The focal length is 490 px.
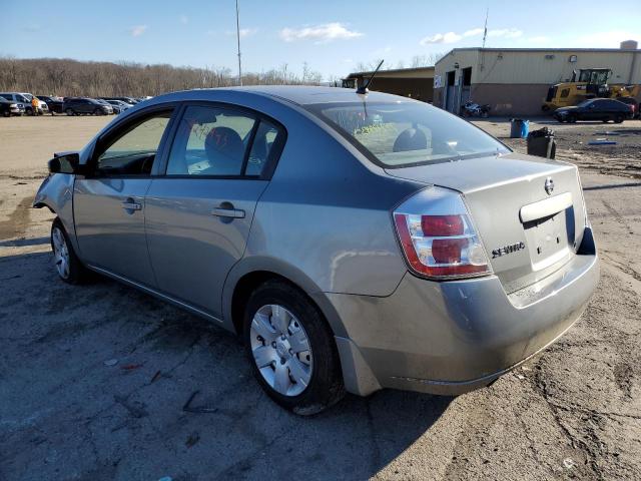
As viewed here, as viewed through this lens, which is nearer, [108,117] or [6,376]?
[6,376]

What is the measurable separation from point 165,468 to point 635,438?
235cm

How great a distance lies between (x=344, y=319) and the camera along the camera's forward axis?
2.34 metres

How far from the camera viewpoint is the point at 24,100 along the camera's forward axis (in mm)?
43062

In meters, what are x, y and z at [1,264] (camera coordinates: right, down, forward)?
(-3.49, 0.26, 5.38)

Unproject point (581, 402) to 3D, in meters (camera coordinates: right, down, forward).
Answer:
(1.49, 0.92, 2.80)

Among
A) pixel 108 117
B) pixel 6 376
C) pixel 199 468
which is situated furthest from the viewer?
pixel 108 117

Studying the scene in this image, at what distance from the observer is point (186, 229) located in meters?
3.07

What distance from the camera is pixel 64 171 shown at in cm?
416

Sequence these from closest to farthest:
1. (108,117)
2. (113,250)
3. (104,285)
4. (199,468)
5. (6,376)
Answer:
1. (199,468)
2. (6,376)
3. (113,250)
4. (104,285)
5. (108,117)

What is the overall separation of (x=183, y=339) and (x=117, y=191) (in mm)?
1207

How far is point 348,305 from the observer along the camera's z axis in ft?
7.56

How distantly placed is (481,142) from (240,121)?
156 cm

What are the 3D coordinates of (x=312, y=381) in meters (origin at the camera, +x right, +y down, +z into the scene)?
(-0.04, 0.73, 2.56)

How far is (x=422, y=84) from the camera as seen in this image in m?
75.8

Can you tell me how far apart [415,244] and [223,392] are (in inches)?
63.2

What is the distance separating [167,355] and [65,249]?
1.94 m

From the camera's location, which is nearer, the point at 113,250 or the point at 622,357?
the point at 622,357

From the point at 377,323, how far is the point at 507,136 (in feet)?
77.9

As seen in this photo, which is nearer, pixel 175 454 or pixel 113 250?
pixel 175 454

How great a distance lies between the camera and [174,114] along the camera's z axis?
11.1 ft

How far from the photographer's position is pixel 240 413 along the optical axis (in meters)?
2.78

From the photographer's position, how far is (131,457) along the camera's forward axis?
2.44m
